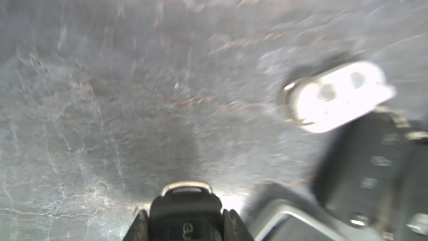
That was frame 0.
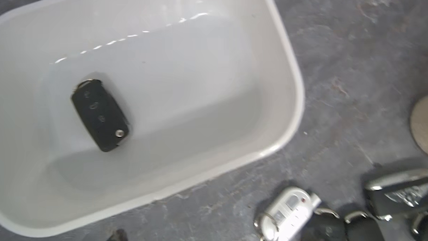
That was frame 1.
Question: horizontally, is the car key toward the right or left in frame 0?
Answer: right

